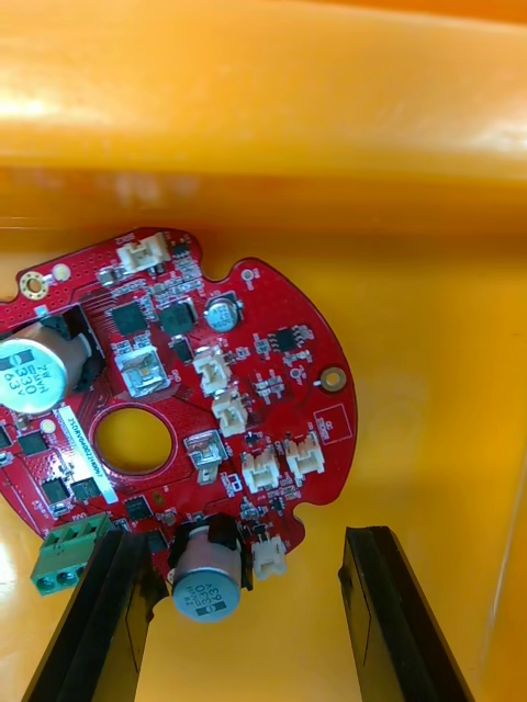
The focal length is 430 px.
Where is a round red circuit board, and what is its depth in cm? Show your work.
Position in the image: (164, 406)
Edges: (178, 231), (178, 608)
Size in the image = 608 - 231 = 377 px
Real size ≈ 8.3 cm
Depth = focal length × real size / size in the image = 430 × 8.3 / 377 = 9.5 cm
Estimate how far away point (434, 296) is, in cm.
11.6
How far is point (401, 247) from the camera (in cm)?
11.0
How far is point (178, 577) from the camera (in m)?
0.094
